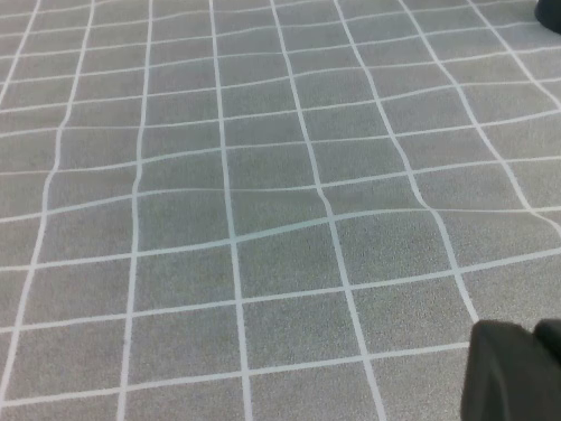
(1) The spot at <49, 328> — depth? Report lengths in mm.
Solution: Around 296 mm.
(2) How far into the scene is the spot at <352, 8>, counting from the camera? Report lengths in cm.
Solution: Around 53.3 cm.
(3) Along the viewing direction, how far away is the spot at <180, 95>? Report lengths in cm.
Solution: Around 44.9 cm.
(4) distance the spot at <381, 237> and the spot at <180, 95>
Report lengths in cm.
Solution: Around 19.0 cm.
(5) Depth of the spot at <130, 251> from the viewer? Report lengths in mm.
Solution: Around 332 mm.
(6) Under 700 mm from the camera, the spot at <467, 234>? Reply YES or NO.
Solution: YES.
